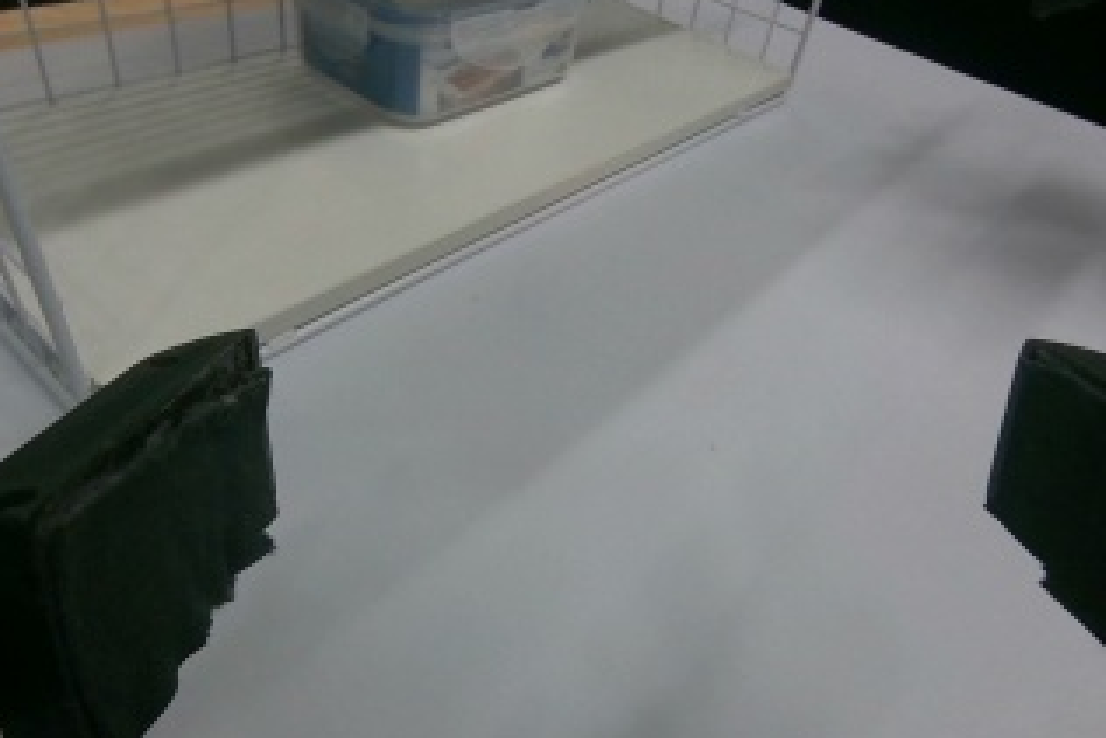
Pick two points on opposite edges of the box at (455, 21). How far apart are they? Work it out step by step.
Actual size ≈ 12.4 cm
Edges: (303, 38), (581, 8)
Size in the image = √((581 − 303)² + (38 − 8)²) = 280 px
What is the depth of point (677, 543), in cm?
20.4
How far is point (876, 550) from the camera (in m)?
0.212
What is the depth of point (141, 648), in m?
0.066
